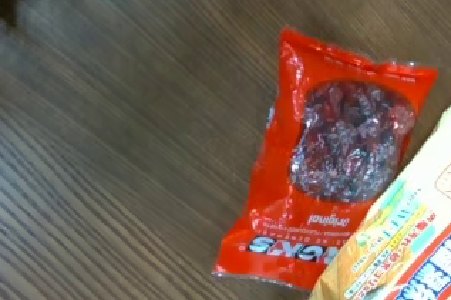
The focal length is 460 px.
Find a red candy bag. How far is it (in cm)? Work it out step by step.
Pixel: (350, 101)
Opposite edges: (293, 284), (358, 56)
Size in the image = sqrt((358 - 293)^2 + (284 - 56)^2) = 237 px
Real size: about 15.5 cm
Depth = focal length * real size / size in the image = 460 * 15.5 / 237 = 30.1 cm
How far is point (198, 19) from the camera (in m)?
0.284
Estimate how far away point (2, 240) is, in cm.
28.7
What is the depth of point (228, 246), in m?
0.298
